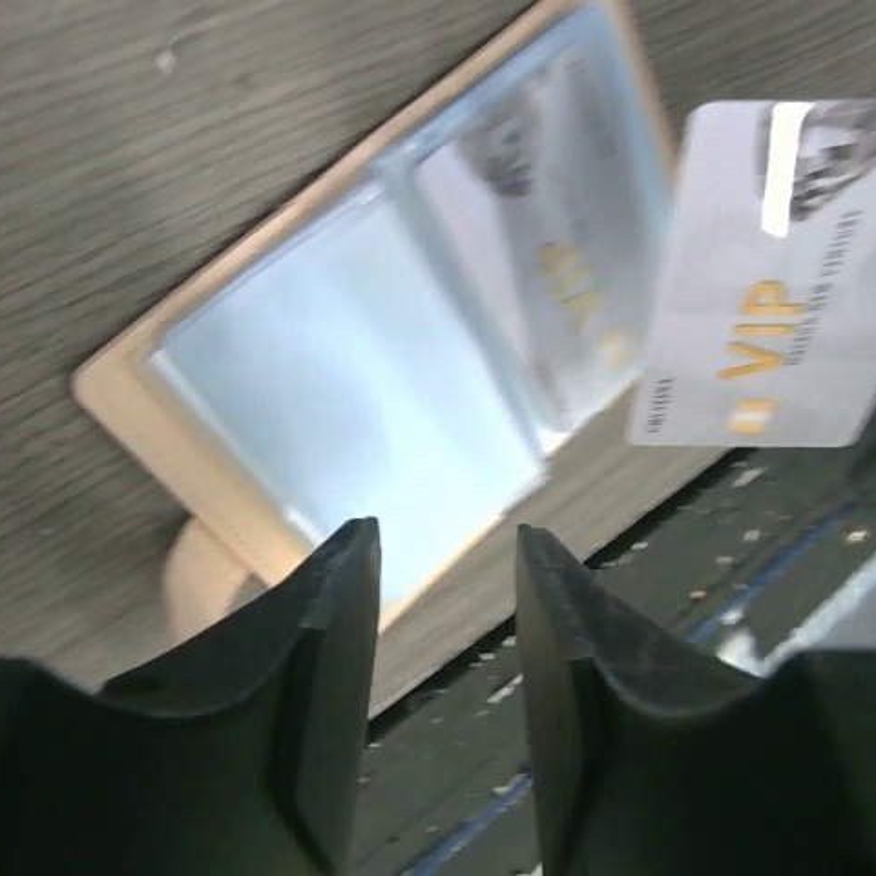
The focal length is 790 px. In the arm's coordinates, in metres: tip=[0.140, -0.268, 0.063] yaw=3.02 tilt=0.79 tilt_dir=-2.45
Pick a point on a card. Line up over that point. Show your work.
Card: at (820, 183)
Spot straight below the gripper: (328, 464)
Offset right in the image ≈ 0.061 m
Offset up in the image ≈ 0.065 m
Image right, in the arm's axes = (cos(yaw), sin(yaw)) = (cos(3.02), sin(3.02)) = (-0.993, 0.121)
Image up, in the arm's axes = (-sin(yaw), cos(yaw)) = (-0.121, -0.993)
Move = offset right · image right + offset up · image up = 0.061 · (-0.993, 0.121) + 0.065 · (-0.121, -0.993) = (-0.068, -0.057) m
New position = tip + move = (0.140, -0.268) + (-0.068, -0.057) = (0.072, -0.325) m
Length of the move = √((-0.068)² + (-0.057)²) = 0.089 m
Already lined up (within 0.02 m)? 0.089 ≥ 0.02, so no
